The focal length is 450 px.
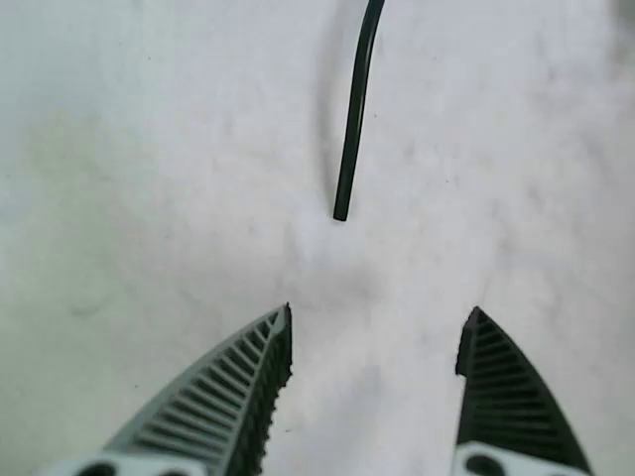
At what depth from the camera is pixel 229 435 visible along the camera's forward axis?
7.8cm

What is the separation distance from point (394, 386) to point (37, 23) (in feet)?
0.659

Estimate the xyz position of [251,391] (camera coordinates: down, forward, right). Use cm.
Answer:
(3.0, 8.8, -1.3)

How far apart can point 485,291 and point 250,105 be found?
0.359 ft

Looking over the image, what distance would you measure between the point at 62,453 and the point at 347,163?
0.148 meters

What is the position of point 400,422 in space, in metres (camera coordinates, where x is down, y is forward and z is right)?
(0.063, 0.154, 0.028)

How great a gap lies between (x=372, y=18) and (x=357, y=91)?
0.088ft

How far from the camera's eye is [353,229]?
16.2 cm

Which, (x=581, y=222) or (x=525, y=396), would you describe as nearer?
(x=525, y=396)

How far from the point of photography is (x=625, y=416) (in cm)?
14.7

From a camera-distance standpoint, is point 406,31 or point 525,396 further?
point 406,31

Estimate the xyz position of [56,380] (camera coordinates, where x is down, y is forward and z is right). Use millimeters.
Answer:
(53, 167, -98)

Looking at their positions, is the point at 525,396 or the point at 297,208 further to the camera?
the point at 297,208

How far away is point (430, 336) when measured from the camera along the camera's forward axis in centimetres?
15.6

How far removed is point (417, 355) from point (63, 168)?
0.497 ft

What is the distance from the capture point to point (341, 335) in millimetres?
159

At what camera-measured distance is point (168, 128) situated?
17.3cm

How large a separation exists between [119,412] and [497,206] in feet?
0.507

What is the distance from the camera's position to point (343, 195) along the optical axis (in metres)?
0.157

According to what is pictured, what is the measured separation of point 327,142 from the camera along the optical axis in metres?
0.166

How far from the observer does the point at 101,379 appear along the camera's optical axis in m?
0.166
